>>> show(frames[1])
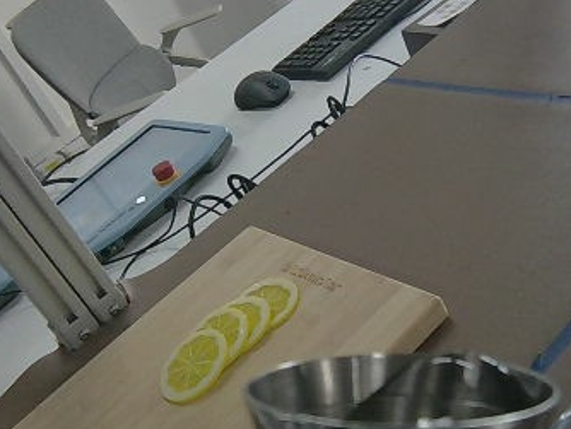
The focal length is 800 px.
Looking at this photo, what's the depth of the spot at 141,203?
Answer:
1079 millimetres
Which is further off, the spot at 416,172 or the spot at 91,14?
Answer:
the spot at 91,14
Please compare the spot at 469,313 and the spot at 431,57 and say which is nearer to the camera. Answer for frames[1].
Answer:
the spot at 469,313
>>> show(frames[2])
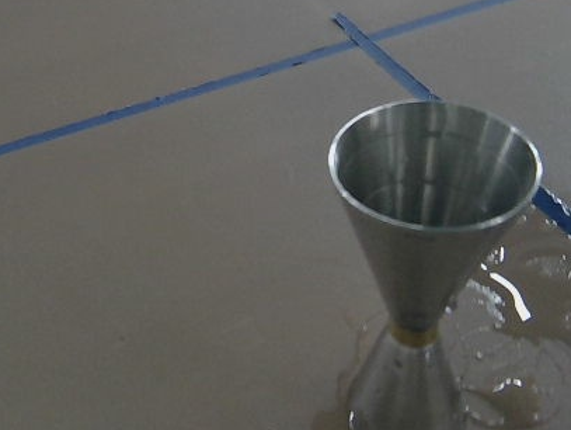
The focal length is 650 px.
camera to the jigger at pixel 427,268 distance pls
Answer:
159 millimetres
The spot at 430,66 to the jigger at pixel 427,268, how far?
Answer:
256 millimetres
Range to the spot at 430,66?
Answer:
389 millimetres
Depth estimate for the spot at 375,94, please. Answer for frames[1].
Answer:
857 millimetres
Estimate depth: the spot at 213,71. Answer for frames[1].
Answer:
1502 millimetres
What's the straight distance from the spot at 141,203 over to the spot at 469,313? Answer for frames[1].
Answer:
645 millimetres
